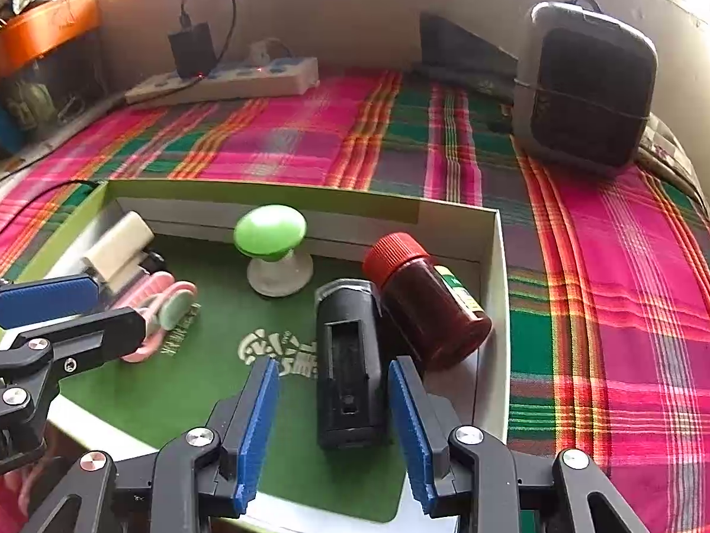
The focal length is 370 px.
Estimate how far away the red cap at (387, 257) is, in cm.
16.1
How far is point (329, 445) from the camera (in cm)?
11.5
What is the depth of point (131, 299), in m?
0.160
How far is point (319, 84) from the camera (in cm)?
38.5
